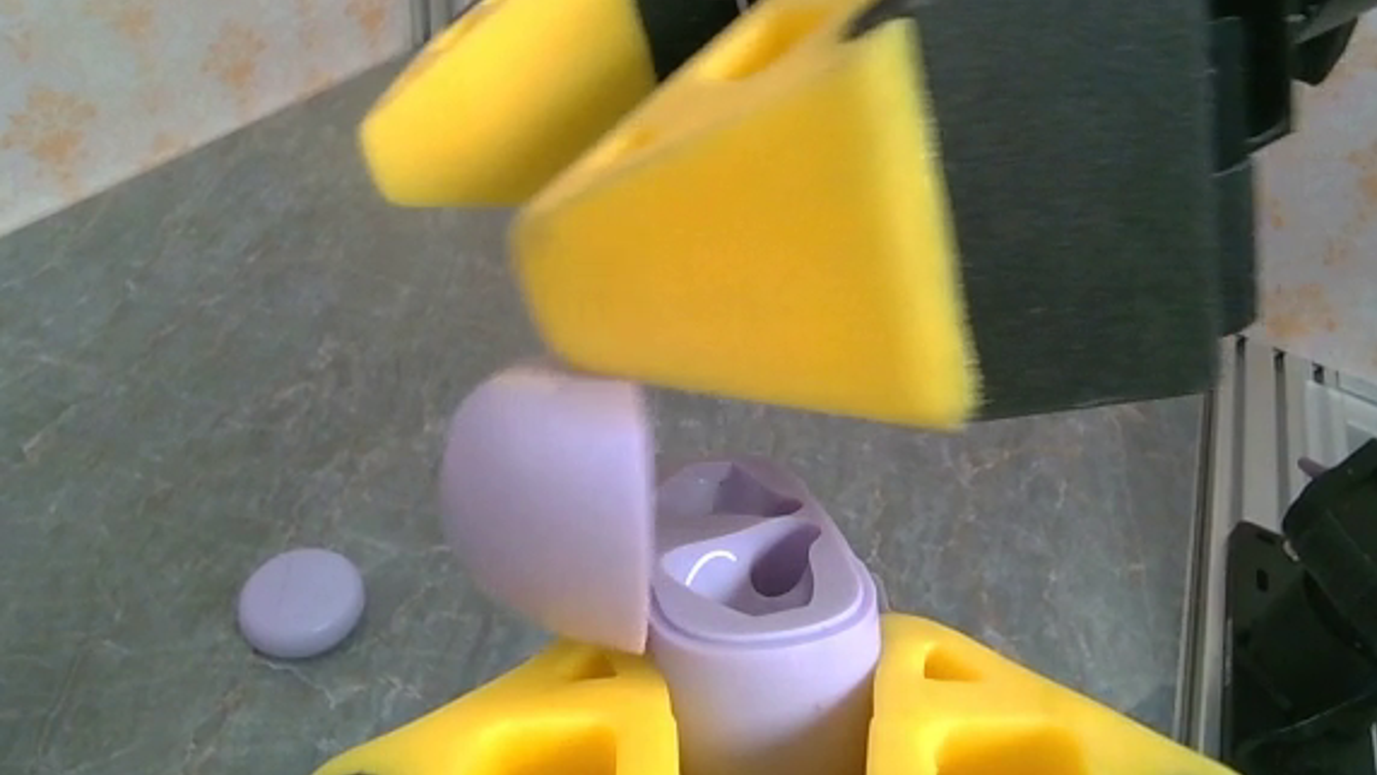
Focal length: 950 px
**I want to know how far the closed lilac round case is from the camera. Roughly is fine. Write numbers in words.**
forty centimetres

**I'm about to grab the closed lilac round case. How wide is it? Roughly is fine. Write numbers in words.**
five centimetres

